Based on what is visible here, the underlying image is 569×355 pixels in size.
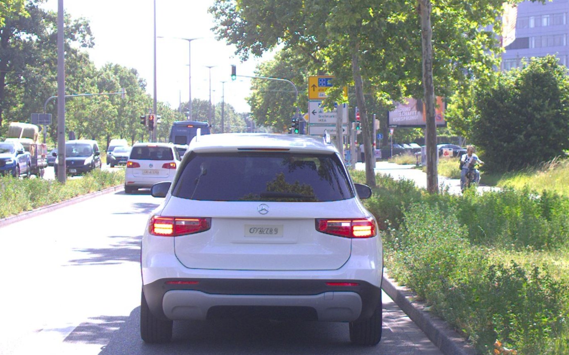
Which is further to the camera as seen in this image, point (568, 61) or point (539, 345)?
point (568, 61)

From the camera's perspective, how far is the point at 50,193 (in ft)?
103

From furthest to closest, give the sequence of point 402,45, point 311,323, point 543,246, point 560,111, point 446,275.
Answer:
point 560,111 → point 402,45 → point 543,246 → point 446,275 → point 311,323

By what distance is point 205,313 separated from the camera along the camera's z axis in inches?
392

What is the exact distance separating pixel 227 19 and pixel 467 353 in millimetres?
61946

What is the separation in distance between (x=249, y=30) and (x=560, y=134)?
19.3 metres

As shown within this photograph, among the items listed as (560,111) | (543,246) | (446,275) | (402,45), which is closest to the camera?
(446,275)

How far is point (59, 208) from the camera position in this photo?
102 ft

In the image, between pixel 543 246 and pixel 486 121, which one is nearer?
pixel 543 246

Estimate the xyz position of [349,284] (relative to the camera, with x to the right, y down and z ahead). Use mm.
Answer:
(463, 749, 9993)

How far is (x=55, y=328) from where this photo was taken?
38.5 ft

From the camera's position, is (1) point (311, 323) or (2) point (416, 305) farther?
(2) point (416, 305)

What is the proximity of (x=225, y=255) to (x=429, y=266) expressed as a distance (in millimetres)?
4934

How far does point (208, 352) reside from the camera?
1040cm

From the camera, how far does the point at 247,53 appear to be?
71.5m

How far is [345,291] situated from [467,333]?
1.27m

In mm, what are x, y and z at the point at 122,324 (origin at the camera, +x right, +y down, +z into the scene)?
(-1385, 1249, 12065)

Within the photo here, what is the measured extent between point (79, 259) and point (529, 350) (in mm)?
10686

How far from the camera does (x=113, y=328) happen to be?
11.7 meters

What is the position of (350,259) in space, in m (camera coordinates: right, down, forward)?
(0.47, 0.58, 10.05)

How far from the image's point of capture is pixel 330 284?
392 inches

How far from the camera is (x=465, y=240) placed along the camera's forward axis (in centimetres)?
1668

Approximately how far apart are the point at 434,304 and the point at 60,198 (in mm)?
20420
